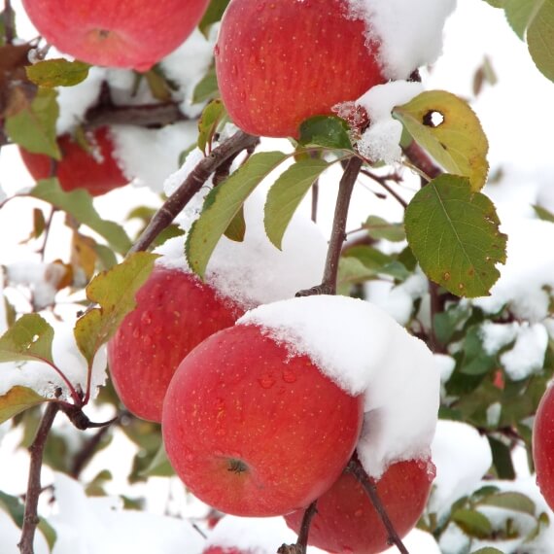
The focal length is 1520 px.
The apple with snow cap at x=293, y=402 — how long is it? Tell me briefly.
Best guess, 116mm.
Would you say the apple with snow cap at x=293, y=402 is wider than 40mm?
yes
